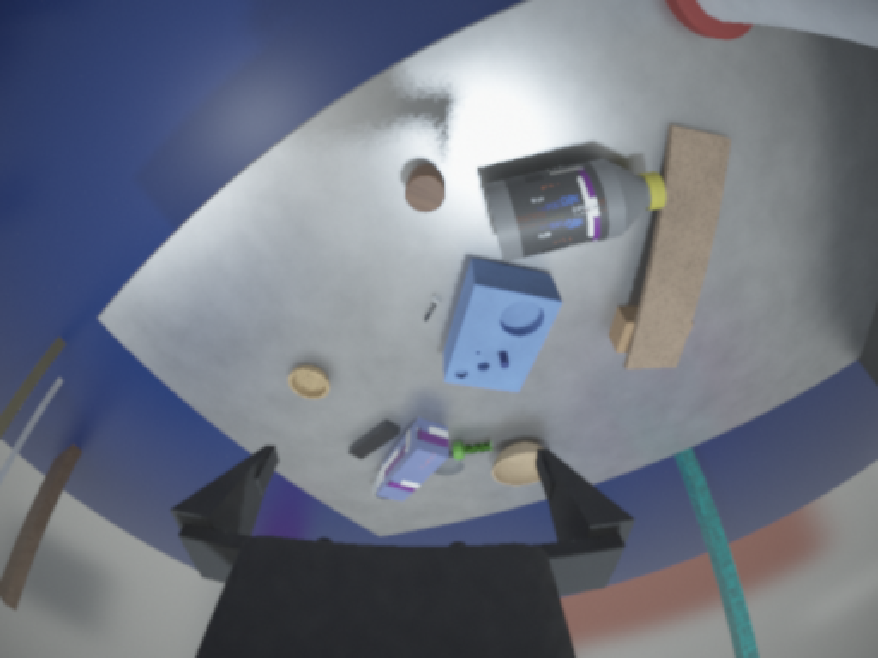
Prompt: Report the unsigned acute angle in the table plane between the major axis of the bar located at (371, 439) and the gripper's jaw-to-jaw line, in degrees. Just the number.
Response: 49

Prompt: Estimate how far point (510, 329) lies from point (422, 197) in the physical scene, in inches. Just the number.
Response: 5.6

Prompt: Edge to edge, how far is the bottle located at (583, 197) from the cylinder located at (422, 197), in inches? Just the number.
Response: 1.1

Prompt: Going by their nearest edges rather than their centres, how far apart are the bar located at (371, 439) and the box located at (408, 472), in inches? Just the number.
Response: 0.5

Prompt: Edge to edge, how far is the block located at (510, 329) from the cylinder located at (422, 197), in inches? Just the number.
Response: 2.6

